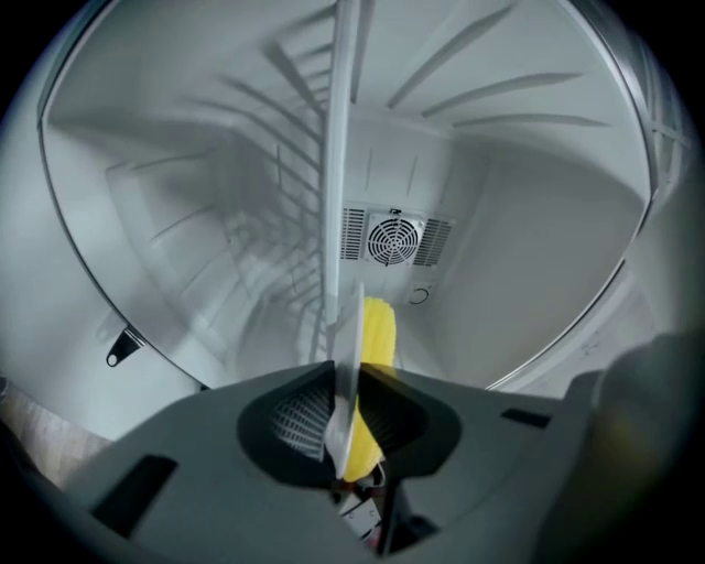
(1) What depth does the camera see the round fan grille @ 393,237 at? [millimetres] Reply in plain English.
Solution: Measured from the camera, the round fan grille @ 393,237 is 249mm away.
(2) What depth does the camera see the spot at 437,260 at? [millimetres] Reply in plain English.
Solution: Measured from the camera, the spot at 437,260 is 289mm away.
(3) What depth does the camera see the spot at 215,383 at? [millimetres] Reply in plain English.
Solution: Measured from the camera, the spot at 215,383 is 182mm away.
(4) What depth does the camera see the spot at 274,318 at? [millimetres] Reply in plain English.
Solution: Measured from the camera, the spot at 274,318 is 317mm away.
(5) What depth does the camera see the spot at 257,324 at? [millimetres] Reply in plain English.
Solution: Measured from the camera, the spot at 257,324 is 295mm away.
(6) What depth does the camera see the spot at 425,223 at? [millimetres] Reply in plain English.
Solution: Measured from the camera, the spot at 425,223 is 241mm away.
